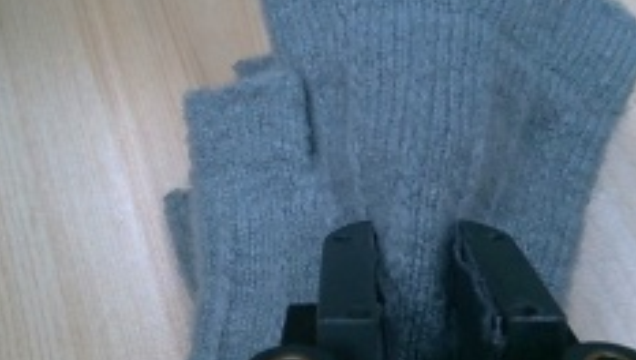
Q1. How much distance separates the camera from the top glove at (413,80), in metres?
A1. 0.093 m.

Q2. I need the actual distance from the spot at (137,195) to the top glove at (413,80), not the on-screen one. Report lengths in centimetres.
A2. 11.3 cm.

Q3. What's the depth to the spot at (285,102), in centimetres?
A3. 10.1 cm.

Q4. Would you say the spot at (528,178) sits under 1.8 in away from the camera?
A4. No.

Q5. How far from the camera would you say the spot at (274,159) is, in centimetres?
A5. 9.9 cm.

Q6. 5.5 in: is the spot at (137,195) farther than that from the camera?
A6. Yes.

